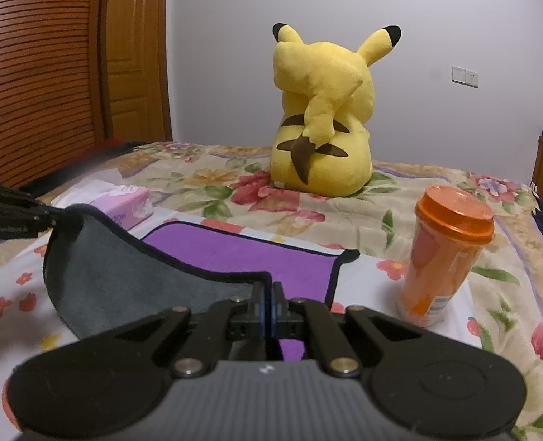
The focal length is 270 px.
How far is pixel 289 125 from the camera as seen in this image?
554 mm

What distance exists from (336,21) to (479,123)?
97.7 cm

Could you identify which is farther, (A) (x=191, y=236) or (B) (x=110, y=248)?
(A) (x=191, y=236)

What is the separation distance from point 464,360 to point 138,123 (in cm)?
187.4

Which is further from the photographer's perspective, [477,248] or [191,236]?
[191,236]

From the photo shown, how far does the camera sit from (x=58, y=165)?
0.66 meters

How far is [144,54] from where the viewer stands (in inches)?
53.97

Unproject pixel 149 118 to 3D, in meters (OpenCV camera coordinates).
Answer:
(-0.835, -0.707, 1.600)

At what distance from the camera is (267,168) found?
2.372ft

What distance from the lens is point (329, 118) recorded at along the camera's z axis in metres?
0.47

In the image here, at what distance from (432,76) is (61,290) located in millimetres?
1630

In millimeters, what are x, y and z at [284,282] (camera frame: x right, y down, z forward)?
(14, 70, 294)

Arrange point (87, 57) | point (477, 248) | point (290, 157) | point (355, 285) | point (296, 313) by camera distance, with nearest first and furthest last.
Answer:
point (296, 313) < point (477, 248) < point (355, 285) < point (290, 157) < point (87, 57)

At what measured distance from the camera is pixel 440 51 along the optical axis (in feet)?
3.25

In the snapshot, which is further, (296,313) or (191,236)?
(191,236)

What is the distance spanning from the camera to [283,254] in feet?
1.12

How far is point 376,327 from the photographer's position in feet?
0.25

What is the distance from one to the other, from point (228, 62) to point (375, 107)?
94.4cm

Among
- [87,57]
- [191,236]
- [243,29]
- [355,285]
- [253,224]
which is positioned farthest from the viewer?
[243,29]

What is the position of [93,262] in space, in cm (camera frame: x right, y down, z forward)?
(-15.9, 3.6, 19.6)

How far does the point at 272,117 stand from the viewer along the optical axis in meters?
1.55

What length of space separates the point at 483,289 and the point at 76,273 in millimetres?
491

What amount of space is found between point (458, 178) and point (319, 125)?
1.613ft
